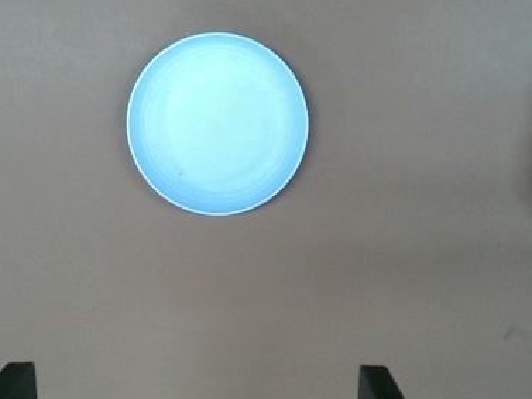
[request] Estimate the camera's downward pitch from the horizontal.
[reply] about 79 degrees
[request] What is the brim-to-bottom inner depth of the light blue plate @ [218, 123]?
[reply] about 13mm
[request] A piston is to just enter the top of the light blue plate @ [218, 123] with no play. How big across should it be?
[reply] about 184mm
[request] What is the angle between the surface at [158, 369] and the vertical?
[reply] about 90 degrees
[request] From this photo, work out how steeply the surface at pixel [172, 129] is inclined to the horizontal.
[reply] about 3 degrees
